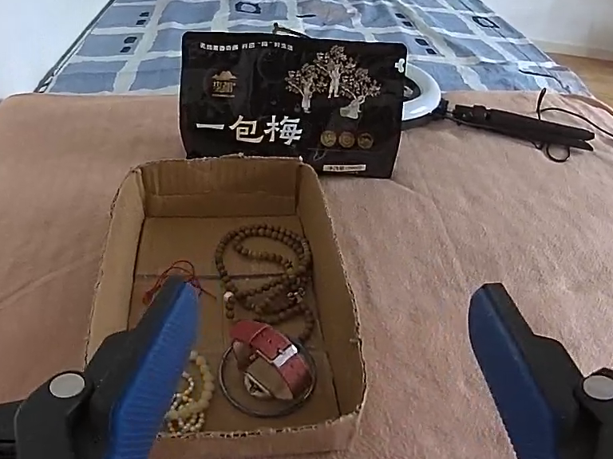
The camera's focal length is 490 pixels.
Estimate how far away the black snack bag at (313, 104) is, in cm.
51.4
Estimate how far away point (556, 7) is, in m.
1.850
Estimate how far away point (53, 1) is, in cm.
75.6
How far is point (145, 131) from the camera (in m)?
0.580
